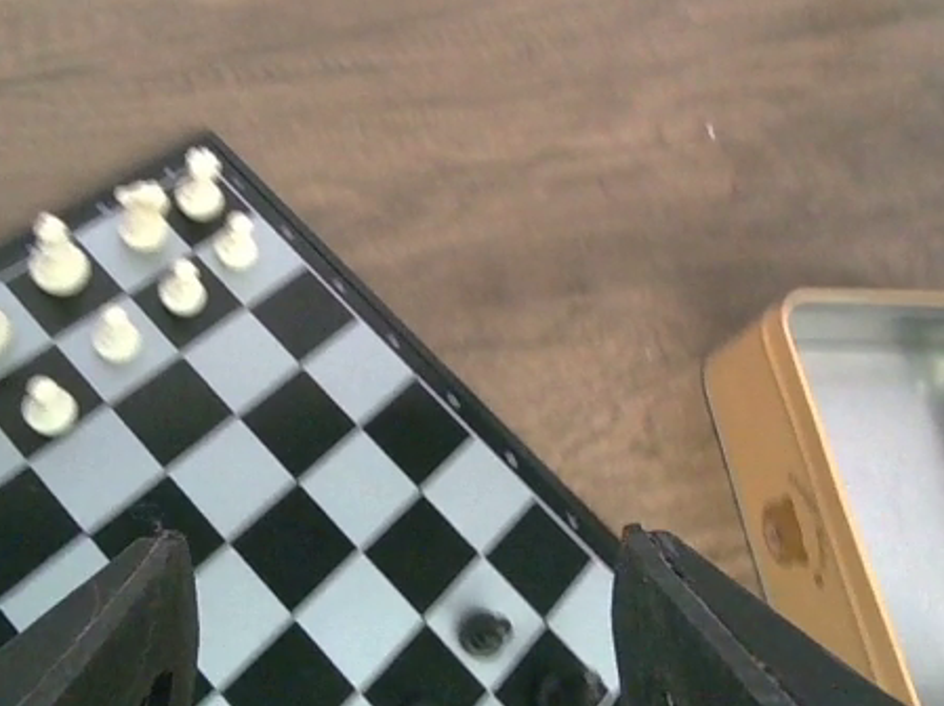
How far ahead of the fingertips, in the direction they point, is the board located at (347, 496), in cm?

16.3

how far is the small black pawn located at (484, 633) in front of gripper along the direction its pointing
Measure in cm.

13.0

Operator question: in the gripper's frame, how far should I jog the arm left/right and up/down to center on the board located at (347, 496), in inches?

left: 0.8, down: 4.7

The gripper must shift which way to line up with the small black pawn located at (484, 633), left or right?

right

